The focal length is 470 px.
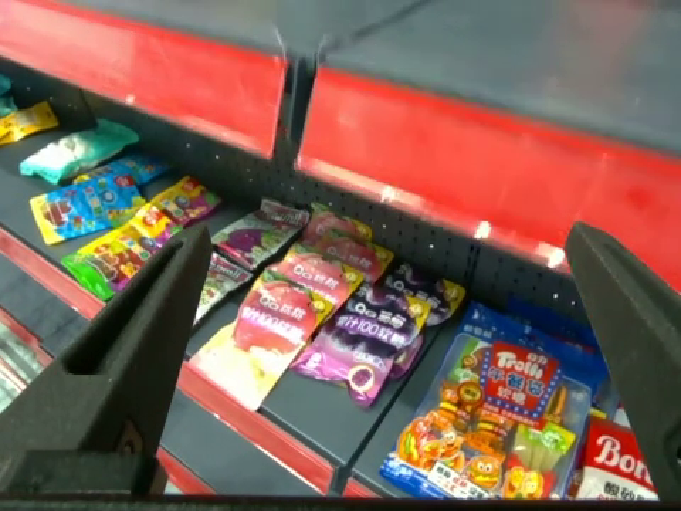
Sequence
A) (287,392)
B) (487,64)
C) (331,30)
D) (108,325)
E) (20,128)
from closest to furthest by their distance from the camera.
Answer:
(108,325) < (487,64) < (331,30) < (287,392) < (20,128)

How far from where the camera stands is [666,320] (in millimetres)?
89

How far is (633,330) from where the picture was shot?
0.304 ft

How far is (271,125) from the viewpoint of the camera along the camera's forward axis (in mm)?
201

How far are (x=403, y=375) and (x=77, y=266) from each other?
501 mm

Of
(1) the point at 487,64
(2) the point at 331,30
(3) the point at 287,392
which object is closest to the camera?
(1) the point at 487,64

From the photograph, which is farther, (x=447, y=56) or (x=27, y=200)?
(x=27, y=200)

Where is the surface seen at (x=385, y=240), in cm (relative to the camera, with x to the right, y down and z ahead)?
(7.2, -2.2, 72.2)

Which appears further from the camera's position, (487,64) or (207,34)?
(207,34)

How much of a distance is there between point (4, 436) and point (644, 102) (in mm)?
187

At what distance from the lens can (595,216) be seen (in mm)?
144

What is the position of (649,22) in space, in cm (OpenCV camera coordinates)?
(14.6, -11.0, 21.7)

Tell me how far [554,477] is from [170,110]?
1.508 ft

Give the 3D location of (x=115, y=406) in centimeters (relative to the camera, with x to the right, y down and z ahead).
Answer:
(-3.6, 2.4, 7.6)

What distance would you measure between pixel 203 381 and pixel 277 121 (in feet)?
1.506

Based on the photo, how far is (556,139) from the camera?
14.5cm

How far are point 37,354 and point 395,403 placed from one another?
1.030 m

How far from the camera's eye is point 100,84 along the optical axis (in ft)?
0.871

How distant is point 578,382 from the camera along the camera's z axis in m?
0.518

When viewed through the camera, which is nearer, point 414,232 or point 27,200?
point 414,232

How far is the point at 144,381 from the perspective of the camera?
0.282 feet

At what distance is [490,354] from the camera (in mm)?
538
